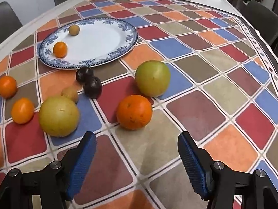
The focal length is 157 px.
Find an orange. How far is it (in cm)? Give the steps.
Location: (134, 112)
Opposite edges: (116, 112), (152, 112)
Size in pixels = 152 − 116 = 36 px
Actual size ≈ 4.1 cm
Depth = focal length × actual size / size in pixels = 157 × 4.1 / 36 = 17.9 cm
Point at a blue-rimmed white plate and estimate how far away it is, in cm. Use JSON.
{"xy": [104, 44], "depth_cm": 31.0}
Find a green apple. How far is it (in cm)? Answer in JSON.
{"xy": [152, 78], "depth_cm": 19.4}
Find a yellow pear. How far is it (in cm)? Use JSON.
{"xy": [59, 115], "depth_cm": 14.8}
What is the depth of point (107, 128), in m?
0.19
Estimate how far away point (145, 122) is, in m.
0.17
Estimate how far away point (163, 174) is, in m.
0.15
